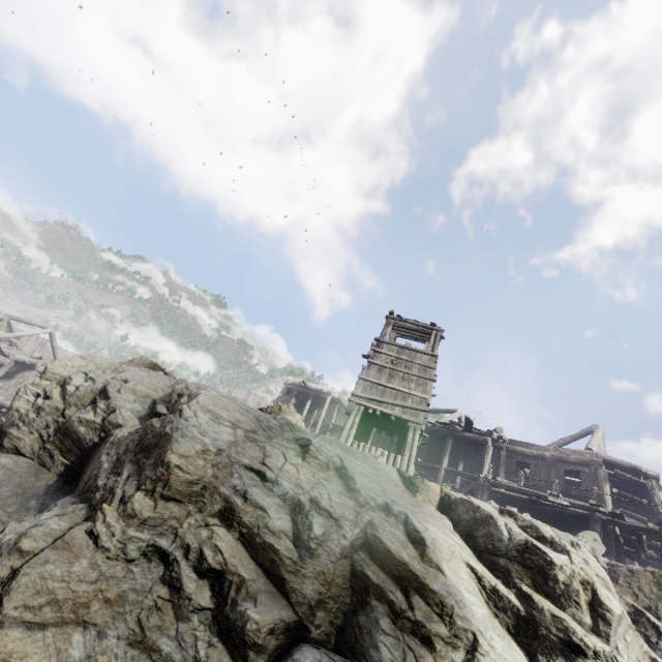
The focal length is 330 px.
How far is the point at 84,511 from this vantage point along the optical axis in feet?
20.9

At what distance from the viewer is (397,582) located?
249 inches

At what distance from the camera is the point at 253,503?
255 inches

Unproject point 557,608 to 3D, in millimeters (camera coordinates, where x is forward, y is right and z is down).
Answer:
(6703, 4577, 5624)

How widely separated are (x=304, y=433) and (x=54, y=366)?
30.9ft

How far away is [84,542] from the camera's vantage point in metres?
5.49

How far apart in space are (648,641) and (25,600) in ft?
41.1

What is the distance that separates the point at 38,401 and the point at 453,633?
42.7ft

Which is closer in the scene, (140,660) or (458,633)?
(140,660)

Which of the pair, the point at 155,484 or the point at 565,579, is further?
the point at 565,579

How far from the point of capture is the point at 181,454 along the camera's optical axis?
21.2ft

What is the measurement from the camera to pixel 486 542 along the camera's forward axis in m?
7.93

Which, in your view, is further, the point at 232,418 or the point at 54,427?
the point at 54,427

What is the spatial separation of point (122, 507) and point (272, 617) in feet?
10.7

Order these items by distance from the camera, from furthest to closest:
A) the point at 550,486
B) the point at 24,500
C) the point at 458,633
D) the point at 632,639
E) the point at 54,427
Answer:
the point at 550,486 → the point at 54,427 → the point at 24,500 → the point at 632,639 → the point at 458,633

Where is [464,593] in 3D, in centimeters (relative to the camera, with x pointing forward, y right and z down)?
(672, 272, 532)

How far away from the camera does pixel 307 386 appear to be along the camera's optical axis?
3784 centimetres

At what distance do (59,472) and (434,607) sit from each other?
10.3 meters

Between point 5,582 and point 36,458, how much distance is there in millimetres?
6167

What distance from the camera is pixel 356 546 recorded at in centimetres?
664

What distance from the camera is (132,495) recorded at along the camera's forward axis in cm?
615

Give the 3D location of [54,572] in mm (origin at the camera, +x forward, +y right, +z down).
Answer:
(4988, -4170, 3640)

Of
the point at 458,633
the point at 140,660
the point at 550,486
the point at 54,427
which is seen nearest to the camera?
the point at 140,660
